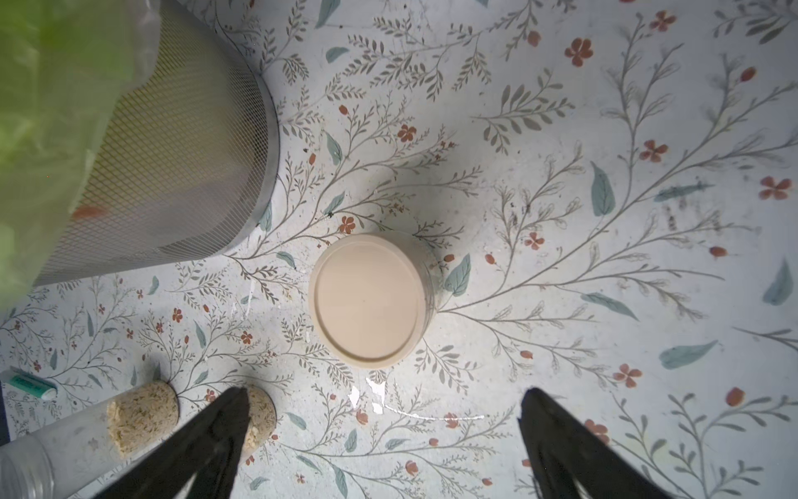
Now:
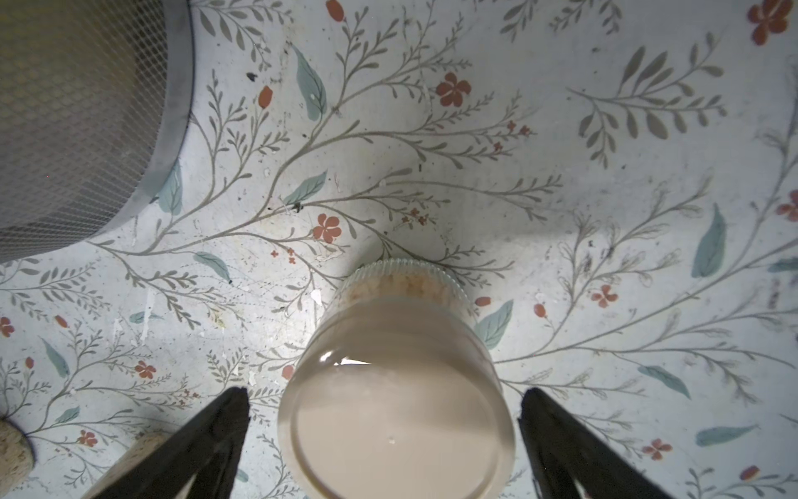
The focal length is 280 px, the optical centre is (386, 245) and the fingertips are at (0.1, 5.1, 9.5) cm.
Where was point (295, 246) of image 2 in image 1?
[330, 239]
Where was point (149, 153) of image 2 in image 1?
[256, 198]
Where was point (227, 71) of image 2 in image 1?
[294, 150]
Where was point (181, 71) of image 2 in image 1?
[273, 155]
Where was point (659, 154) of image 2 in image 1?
[539, 139]
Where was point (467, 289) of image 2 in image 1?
[436, 250]
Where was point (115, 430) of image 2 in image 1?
[226, 387]
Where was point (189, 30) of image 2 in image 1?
[277, 136]
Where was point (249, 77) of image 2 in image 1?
[304, 151]
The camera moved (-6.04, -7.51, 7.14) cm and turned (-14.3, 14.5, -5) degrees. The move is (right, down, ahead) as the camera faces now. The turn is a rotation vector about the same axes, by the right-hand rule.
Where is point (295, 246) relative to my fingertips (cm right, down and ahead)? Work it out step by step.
Match in image 1: (330, 239)
Lens distortion: small
With the camera's turn undone = (330, 239) rotated by (14.3, -14.5, 5) degrees = (250, 154)
Shift in y = 154 - 246 = -92 px
Pixels from centre = 154 - 245 = -91 px
Depth = (focal length * move down - pixels from centre * move ahead) / shift = (280 * (-7.51) - (-91) * 7.14) / (-92) = (-2102.8 - (-649.74)) / (-92) = -1453.06 / (-92) = 15.8 cm
Right of the camera = (x - centre x) * depth / focal length = (295 - 386) * 15.8 / 280 = -5.1 cm
Down from the camera = (y - centre y) * depth / focal length = (246 - 245) * 15.8 / 280 = 0.1 cm
Offset = (right, down, depth) - fingertips = (-5.1, 0.1, 15.8) - (0.1, 5.1, 9.5) = (-5.2, -5.0, 6.3) cm
Would closing now pinch that exact spot? no
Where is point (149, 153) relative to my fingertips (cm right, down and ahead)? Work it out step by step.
Match in image 1: (256, 198)
Lens distortion: small
With the camera's turn undone = (256, 198) rotated by (14.3, -14.5, 5) degrees = (147, 86)
Shift in y = 86 - 153 = -67 px
Pixels from centre = 86 - 245 = -159 px
Depth = (focal length * move down - pixels from centre * move ahead) / shift = (280 * (-7.51) - (-159) * 7.14) / (-67) = (-2102.8 - (-1135.26)) / (-67) = -967.54 / (-67) = 14.4 cm
Right of the camera ~ -12.3 cm
Down from the camera ~ -4.4 cm
Offset = (right, down, depth) - fingertips = (-12.3, -4.4, 14.4) - (0.1, 5.1, 9.5) = (-12.4, -9.5, 4.9) cm
Would closing now pinch that exact spot? no
